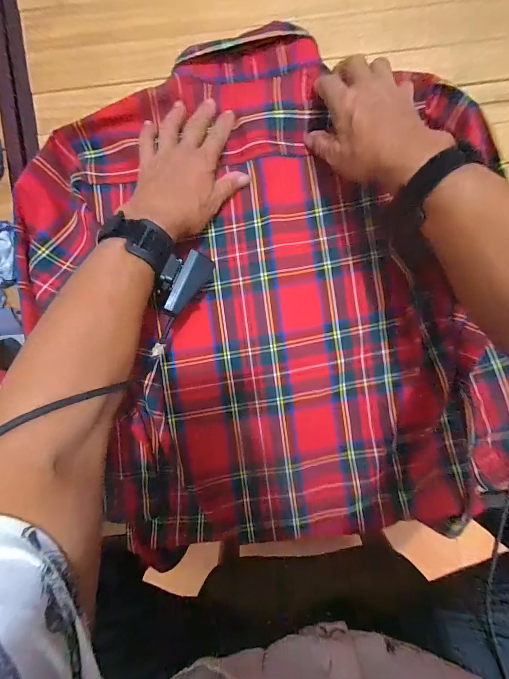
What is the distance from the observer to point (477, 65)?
0.60 m

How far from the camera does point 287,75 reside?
335mm

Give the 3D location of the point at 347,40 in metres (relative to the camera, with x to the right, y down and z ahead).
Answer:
(0.221, -0.710, 0.671)

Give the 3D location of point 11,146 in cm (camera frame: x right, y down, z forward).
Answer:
(-30.1, -23.9, 35.0)

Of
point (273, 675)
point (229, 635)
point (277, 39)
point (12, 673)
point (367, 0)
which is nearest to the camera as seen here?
point (12, 673)

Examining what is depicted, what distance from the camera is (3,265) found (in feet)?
1.15

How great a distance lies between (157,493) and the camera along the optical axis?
353 mm

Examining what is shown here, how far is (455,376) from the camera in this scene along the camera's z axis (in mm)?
342

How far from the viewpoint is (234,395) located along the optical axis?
356 millimetres

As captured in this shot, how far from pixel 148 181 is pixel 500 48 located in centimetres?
77.2

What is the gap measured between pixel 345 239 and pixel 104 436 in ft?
1.09

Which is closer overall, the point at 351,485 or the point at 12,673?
the point at 12,673

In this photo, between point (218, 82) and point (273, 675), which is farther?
point (218, 82)

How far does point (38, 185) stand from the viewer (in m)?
0.33

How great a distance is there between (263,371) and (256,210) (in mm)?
198

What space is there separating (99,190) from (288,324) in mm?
285

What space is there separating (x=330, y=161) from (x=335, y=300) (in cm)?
15.3

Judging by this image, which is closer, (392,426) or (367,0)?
(392,426)

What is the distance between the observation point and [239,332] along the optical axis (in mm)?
354

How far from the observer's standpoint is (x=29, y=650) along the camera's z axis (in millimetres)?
120

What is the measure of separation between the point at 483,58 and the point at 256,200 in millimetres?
668

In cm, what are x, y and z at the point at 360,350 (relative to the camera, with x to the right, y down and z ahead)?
(13.2, 1.4, 35.4)

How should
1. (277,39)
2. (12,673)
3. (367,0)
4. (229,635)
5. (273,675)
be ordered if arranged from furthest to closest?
(367,0) > (229,635) > (277,39) > (273,675) > (12,673)
